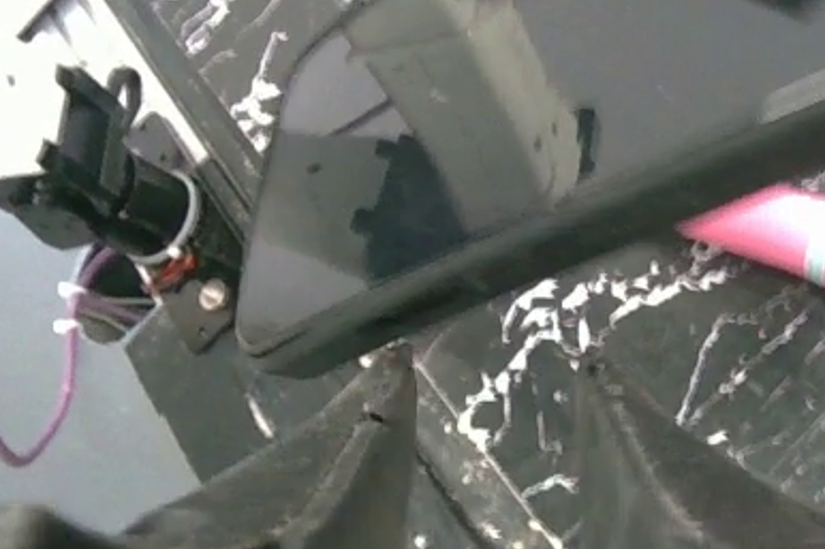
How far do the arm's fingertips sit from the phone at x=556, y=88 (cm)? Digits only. 5.8
